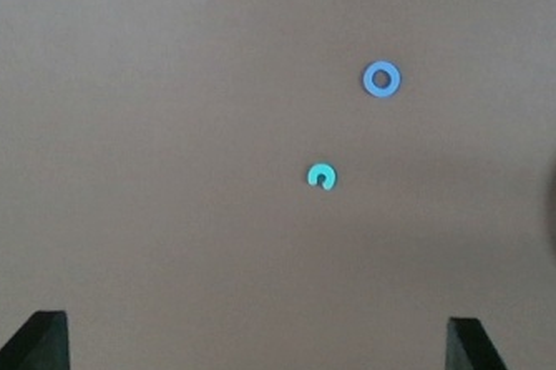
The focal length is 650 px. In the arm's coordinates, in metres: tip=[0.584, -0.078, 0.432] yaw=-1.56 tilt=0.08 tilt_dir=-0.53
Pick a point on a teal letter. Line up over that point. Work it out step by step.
Teal letter: pixel (322, 178)
Going straight down, the gripper lands at: (270, 162)
Offset right in the picture ≈ 0.049 m
Offset up in the picture ≈ -0.016 m
Picture right, in the arm's axes = (cos(yaw), sin(yaw)) = (cos(-1.56), sin(-1.56)) = (0.011, -1.000)
Picture up, in the arm's axes = (-sin(yaw), cos(yaw)) = (1.000, 0.011)
Move = offset right * picture right + offset up * picture up = 0.049 * (0.011, -1.000) + (-0.016) * (1.000, 0.011) = (-0.015, -0.049) m
Goal = tip + move = (0.584, -0.078) + (-0.015, -0.049) = (0.569, -0.127) m
Length of the move = sqrt((-0.015)^2 + (-0.049)^2) = 0.051 m
Lined up already (within 0.02 m)? 0.051 >= 0.02, so no
